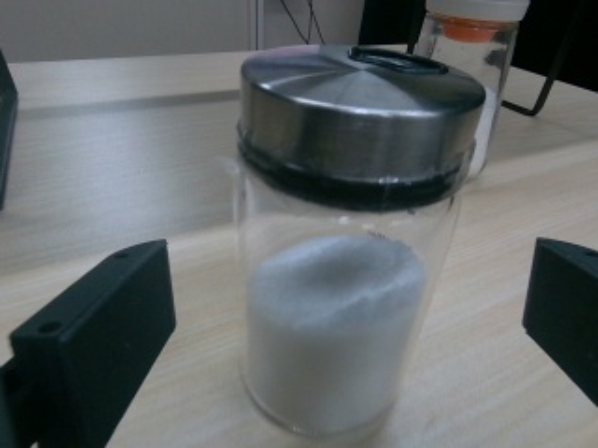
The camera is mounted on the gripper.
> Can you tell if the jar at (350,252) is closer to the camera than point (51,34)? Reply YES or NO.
YES
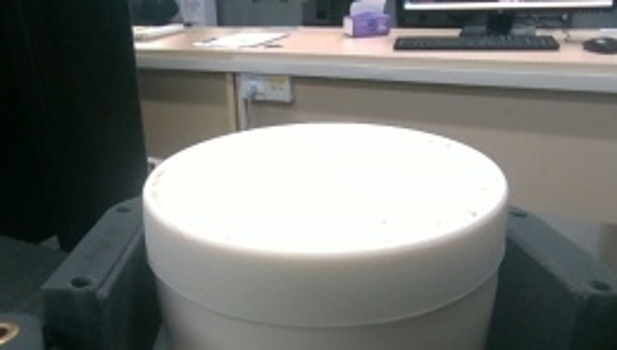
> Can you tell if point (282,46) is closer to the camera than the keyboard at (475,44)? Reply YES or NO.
NO
